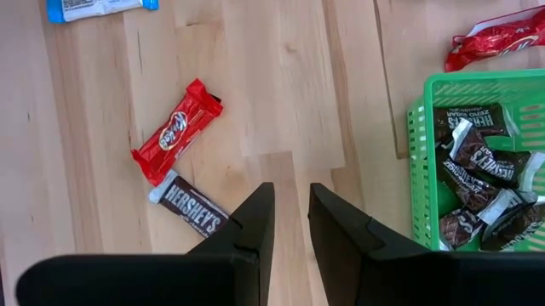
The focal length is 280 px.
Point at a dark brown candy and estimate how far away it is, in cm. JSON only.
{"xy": [192, 208], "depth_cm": 23.3}
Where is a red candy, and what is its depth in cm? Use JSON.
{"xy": [177, 128], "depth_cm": 23.0}
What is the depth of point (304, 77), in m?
0.239
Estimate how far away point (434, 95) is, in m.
0.203
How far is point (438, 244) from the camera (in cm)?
18.4
